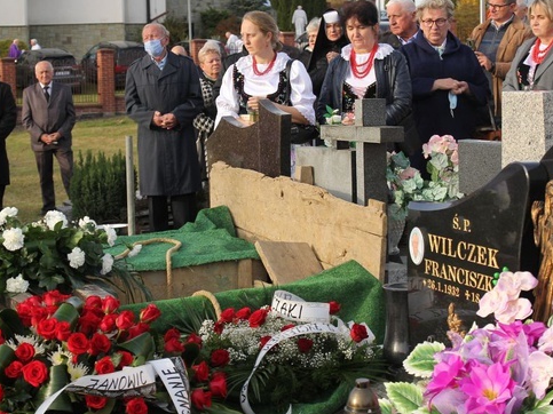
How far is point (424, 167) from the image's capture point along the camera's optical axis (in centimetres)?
782

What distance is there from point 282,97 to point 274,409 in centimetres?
372

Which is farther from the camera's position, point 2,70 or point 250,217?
point 2,70

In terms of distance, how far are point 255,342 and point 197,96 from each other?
4877 mm

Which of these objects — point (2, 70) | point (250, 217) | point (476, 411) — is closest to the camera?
point (476, 411)

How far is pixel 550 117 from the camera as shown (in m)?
4.67

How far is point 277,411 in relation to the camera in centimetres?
466

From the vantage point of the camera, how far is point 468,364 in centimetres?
333

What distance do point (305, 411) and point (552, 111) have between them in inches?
62.2

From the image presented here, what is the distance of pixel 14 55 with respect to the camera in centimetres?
3507

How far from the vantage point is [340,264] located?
582 cm

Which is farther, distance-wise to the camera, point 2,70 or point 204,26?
point 204,26

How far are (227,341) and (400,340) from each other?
2.54 ft

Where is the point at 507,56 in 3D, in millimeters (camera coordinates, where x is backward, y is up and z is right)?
(-9387, 1232, 1892)

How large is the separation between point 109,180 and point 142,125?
185 cm

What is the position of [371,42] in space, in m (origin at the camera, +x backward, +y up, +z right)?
(-7.56, 1.08, 0.62)

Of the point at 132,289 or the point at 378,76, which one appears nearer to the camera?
the point at 132,289

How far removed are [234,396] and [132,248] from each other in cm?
210

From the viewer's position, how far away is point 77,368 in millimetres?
4188

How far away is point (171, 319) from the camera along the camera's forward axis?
504 cm

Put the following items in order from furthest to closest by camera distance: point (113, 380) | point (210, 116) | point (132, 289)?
point (210, 116), point (132, 289), point (113, 380)

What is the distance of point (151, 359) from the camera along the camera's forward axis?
433cm

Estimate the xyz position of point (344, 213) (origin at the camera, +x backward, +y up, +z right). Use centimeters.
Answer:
(-596, -3, 35)
